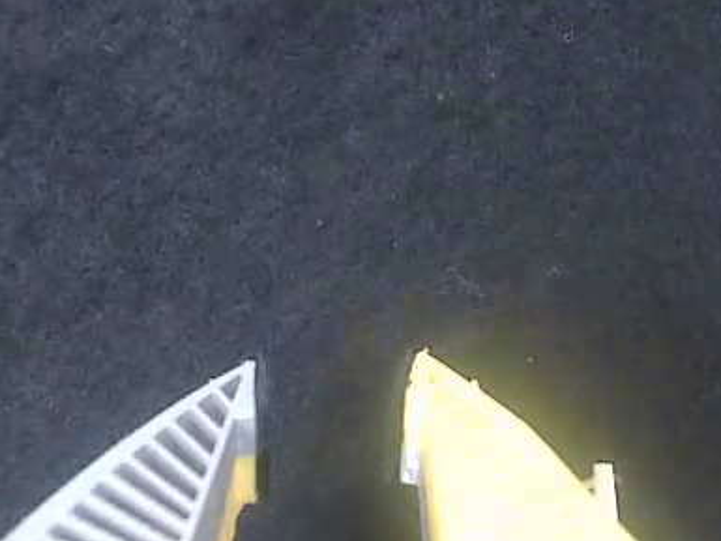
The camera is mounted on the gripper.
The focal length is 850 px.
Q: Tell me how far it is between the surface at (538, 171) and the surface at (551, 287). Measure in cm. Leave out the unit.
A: 2.5
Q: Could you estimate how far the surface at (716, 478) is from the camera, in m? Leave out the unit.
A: 0.181
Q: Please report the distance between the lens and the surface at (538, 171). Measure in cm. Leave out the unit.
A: 18.5
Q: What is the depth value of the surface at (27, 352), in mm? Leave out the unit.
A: 162
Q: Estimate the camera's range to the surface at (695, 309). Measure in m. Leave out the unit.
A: 0.186
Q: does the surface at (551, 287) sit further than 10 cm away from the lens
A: yes
